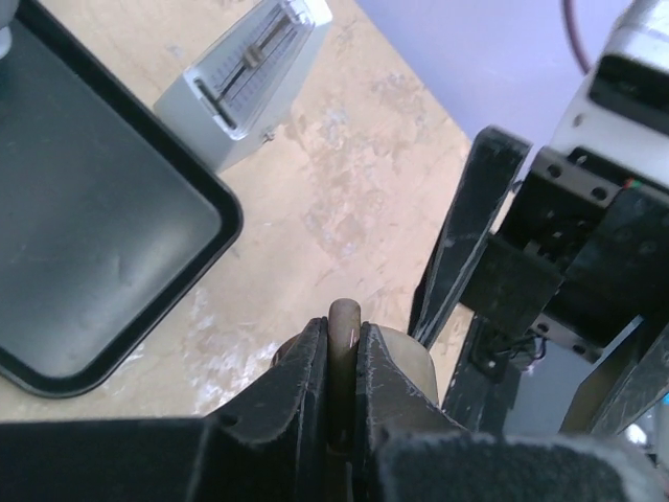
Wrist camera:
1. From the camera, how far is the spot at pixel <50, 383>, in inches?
About 13.9 in.
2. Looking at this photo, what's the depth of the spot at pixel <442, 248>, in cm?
18.8 cm or so.
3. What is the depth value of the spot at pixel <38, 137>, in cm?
It's 40.5 cm away.
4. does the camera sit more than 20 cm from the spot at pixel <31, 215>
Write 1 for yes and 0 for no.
1
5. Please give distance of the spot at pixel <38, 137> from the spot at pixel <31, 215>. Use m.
0.072 m or so.
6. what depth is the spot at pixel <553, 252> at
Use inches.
That's 7.7 in.
